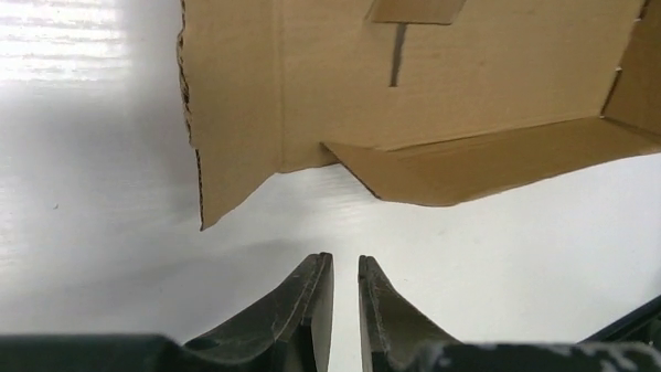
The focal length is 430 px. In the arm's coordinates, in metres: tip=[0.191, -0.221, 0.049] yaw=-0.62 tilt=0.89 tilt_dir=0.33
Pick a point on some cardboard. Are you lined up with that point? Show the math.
Cardboard: pixel (567, 66)
Spot straight below the gripper: (291, 235)
Error right in the picture ≈ 0.160 m
Error up in the picture ≈ 0.079 m
Picture right, in the arm's axes = (cos(yaw), sin(yaw)) = (cos(-0.62), sin(-0.62)) = (0.814, -0.581)
Picture up, in the arm's axes = (-sin(yaw), cos(yaw)) = (0.581, 0.814)
Move = error right × picture right + error up × picture up = 0.160 × (0.814, -0.581) + 0.079 × (0.581, 0.814) = (0.176, -0.029) m
Target = tip + move = (0.191, -0.221) + (0.176, -0.029) = (0.367, -0.250) m
Length of the move = √(0.176² + (-0.029)²) = 0.178 m
Lined up (within 0.02 m)? 0.178 ≥ 0.02, so no
